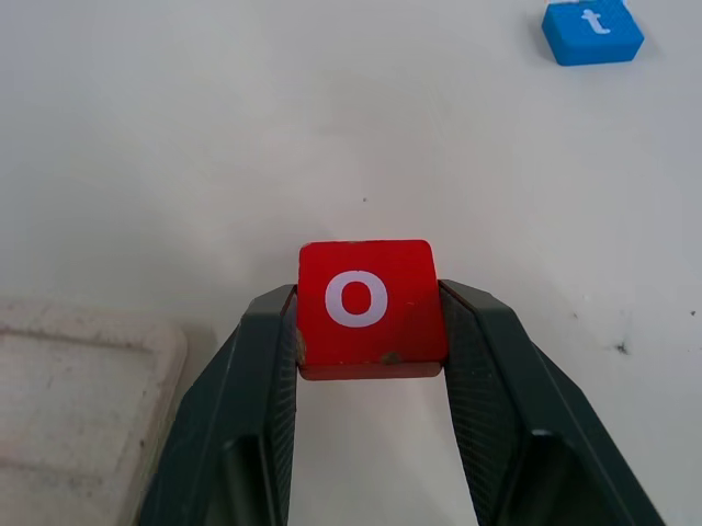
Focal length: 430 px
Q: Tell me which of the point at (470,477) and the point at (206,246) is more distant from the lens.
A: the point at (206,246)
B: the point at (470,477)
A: A
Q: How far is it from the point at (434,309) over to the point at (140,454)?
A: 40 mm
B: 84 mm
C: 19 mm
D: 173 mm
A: B
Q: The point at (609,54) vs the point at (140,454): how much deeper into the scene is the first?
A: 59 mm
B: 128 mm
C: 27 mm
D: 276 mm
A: A
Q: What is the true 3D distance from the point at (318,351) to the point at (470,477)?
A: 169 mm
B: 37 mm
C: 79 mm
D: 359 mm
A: B
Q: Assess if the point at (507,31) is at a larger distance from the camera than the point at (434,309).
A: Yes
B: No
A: A
